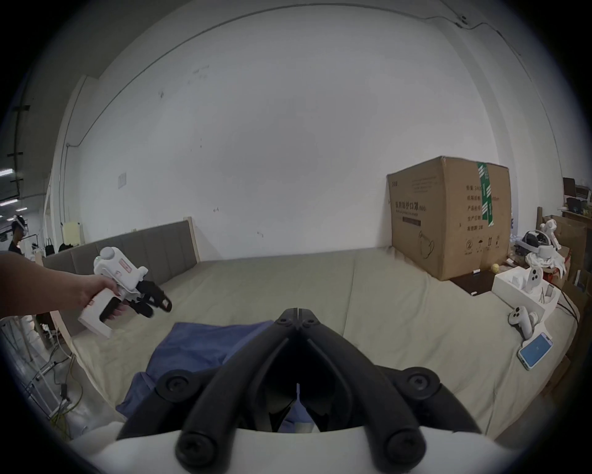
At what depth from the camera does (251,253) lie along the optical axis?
1278 mm

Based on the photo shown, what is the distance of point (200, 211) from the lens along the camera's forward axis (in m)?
1.26

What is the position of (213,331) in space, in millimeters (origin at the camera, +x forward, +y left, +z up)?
(434, 243, -278)

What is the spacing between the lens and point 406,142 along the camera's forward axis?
97.5 cm

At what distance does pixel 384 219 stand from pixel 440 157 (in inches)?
26.56

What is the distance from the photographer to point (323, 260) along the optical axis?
40.24 inches

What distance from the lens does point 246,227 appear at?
1246 mm

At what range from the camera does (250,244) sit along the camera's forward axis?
126.7 centimetres

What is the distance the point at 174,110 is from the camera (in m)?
1.11

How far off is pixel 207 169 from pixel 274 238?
757 mm

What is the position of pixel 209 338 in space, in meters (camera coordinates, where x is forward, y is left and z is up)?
(0.402, 0.241, -0.282)

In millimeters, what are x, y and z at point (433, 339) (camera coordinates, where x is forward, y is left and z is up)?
(292, -337, -250)

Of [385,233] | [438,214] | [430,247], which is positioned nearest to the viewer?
[438,214]

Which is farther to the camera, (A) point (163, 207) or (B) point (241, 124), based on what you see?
(A) point (163, 207)

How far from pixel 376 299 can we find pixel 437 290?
24.6cm

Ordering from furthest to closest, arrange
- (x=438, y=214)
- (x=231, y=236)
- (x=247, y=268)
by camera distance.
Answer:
(x=231, y=236)
(x=247, y=268)
(x=438, y=214)

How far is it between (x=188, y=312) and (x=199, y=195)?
988 mm

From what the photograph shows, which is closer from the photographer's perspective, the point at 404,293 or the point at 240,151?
the point at 404,293

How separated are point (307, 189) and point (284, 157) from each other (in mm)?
277

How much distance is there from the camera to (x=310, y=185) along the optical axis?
1.14m

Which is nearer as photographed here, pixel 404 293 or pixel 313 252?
pixel 404 293

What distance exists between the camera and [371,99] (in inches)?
36.94

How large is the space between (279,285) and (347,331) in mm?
395
